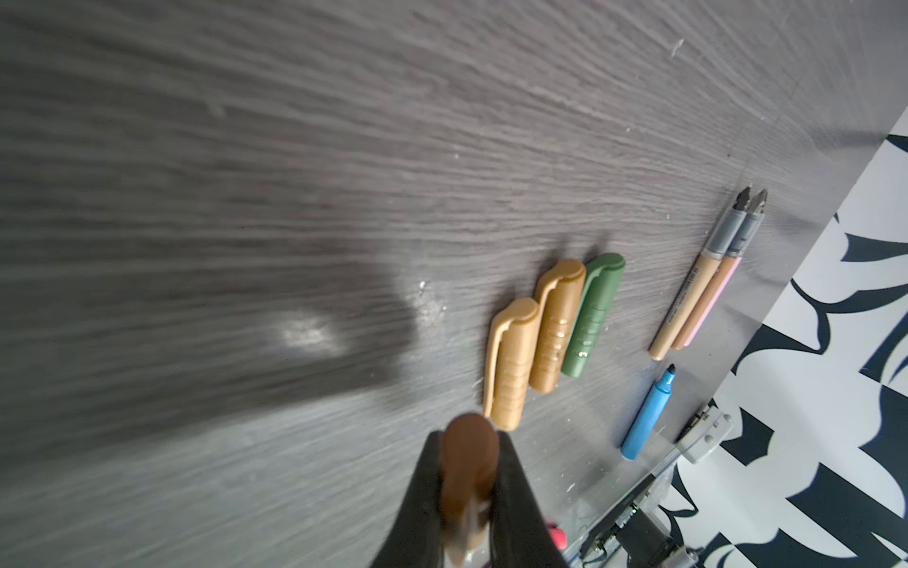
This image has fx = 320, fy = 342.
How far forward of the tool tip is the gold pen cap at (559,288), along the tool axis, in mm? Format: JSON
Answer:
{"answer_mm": 38}
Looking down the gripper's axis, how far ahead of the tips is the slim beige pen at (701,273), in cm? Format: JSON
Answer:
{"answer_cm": 12.5}
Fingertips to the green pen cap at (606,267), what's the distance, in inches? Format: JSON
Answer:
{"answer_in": 3.4}
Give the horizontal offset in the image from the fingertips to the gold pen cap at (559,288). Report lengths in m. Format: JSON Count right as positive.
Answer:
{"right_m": 0.035}
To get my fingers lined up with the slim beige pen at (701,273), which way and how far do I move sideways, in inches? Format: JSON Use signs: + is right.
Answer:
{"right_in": 6.3}
